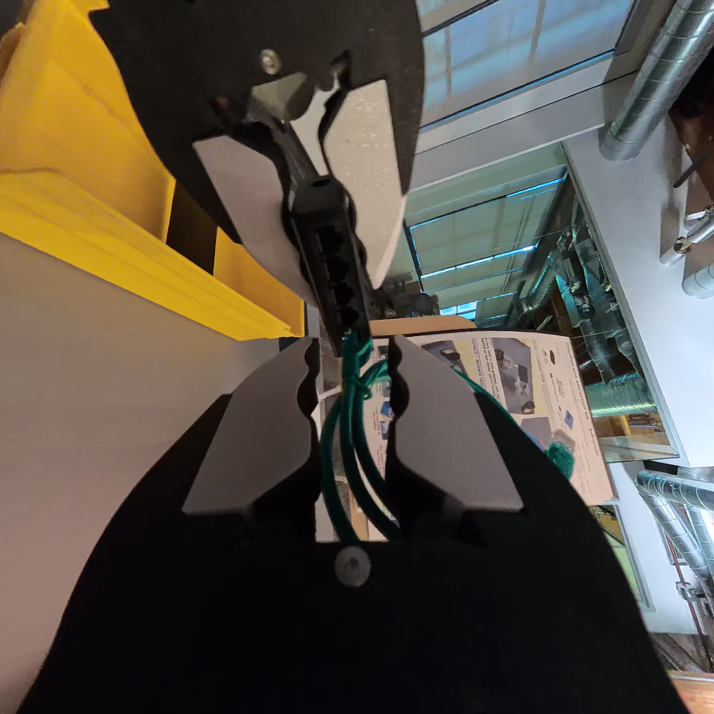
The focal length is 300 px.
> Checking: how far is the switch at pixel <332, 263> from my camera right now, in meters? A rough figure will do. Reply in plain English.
The camera sees the switch at pixel <332, 263> at a depth of 0.14 m.
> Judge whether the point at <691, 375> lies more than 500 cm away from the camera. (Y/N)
N.
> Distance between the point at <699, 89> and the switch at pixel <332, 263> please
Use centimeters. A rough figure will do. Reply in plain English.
Measured in 3D, the distance from the point at <699, 89> to the switch at pixel <332, 263> is 421 cm.
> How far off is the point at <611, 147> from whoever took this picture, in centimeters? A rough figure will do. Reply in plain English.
The depth of the point at <611, 147> is 256 cm.
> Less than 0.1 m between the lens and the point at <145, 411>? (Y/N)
N.
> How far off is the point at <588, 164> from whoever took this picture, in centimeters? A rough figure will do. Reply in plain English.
The point at <588, 164> is at a depth of 270 cm.
